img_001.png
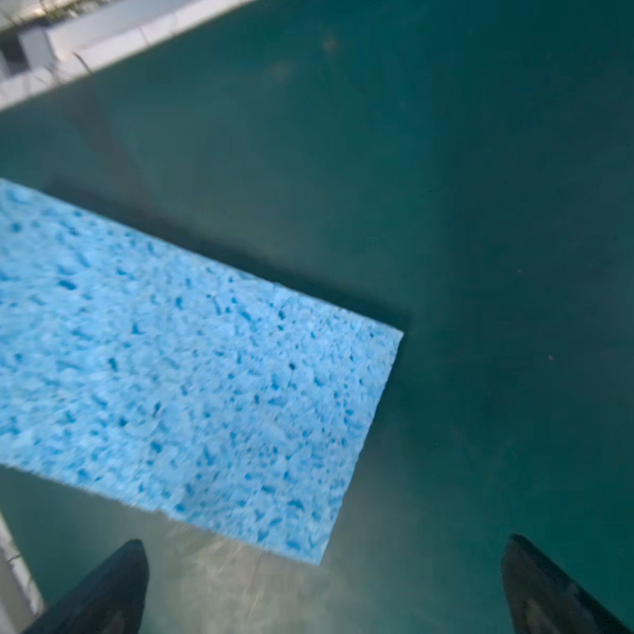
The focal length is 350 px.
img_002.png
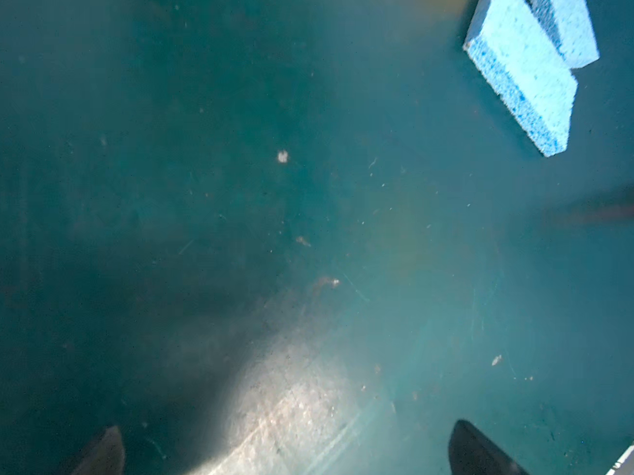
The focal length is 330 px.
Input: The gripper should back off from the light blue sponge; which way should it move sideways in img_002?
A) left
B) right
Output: A
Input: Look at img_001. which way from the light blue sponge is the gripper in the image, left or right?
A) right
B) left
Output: A
